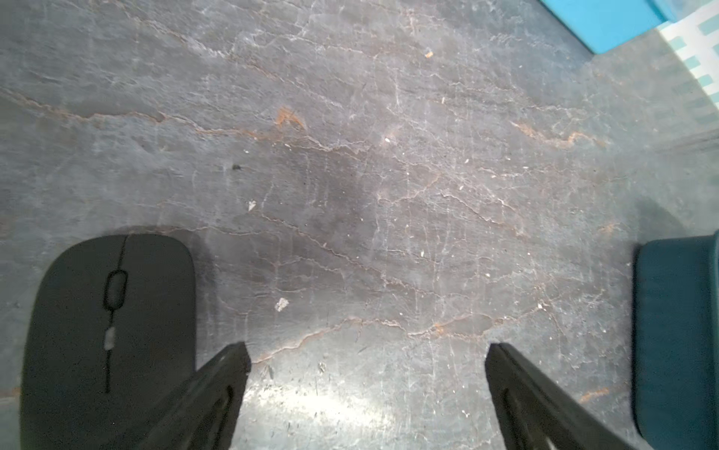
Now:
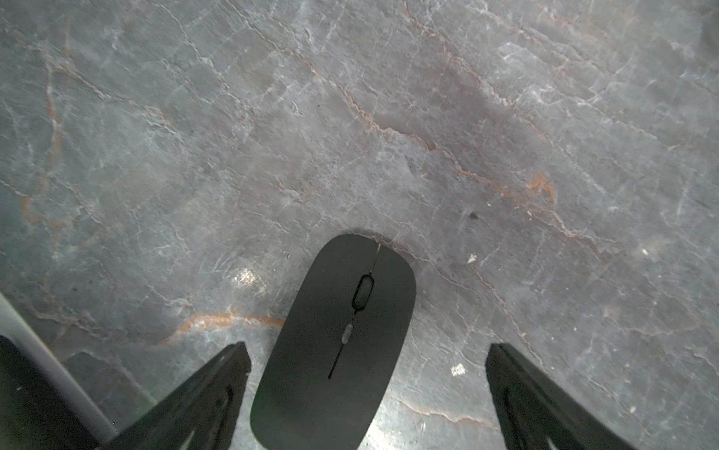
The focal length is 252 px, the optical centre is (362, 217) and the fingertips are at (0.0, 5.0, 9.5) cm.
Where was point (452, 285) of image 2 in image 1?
[242, 236]
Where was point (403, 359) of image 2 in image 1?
[220, 327]
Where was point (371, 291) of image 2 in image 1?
[126, 284]
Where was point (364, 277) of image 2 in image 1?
[112, 274]
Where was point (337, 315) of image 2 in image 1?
[90, 327]
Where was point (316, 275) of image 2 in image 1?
[47, 301]
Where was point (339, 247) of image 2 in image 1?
[69, 260]
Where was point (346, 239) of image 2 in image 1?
[76, 249]
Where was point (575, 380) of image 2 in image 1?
[377, 257]
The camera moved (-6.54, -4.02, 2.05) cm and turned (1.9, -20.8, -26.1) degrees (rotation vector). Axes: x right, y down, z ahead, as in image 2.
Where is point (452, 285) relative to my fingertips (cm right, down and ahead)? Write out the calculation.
Match in image 1: (242, 236)
Lens distortion: small
Corrected for the turn = (242, 236) rotated by (-1.9, 20.8, 26.1) degrees = (340, 212)
Parallax in x = 340 - 452 = -112 px
Pixels from centre = 340 - 362 = -22 px
Depth = (focal length * move right - pixels from centre * move ahead) / parallax = (252 * (-6.54) - (-22) * 2.05) / (-112) = (-1648.08 - (-45.1)) / (-112) = -1602.98 / (-112) = 14.3 cm
Right of the camera ≈ 5.1 cm
Down from the camera ≈ 3.6 cm
From the fingertips = (right, down, depth) - fingertips = (5.1, 3.6, 14.3) - (0.0, 5.0, 9.5) = (5.1, -1.4, 4.8) cm
Between the fingers? no
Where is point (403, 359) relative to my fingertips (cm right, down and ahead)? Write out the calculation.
Match in image 1: (220, 327)
Lens distortion: small
Corrected for the turn = (220, 327) rotated by (-1.9, 20.8, 26.1) degrees = (291, 275)
Parallax in x = 291 - 403 = -112 px
Pixels from centre = 291 - 362 = -71 px
Depth = (focal length * move right - pixels from centre * move ahead) / parallax = (252 * (-6.54) - (-71) * 2.05) / (-112) = (-1648.08 - (-145.55)) / (-112) = -1502.53 / (-112) = 13.4 cm
Right of the camera ≈ 2.1 cm
Down from the camera ≈ 7.0 cm
From the fingertips = (right, down, depth) - fingertips = (2.1, 7.0, 13.4) - (0.0, 5.0, 9.5) = (2.1, 2.0, 3.9) cm
Between the fingers? no
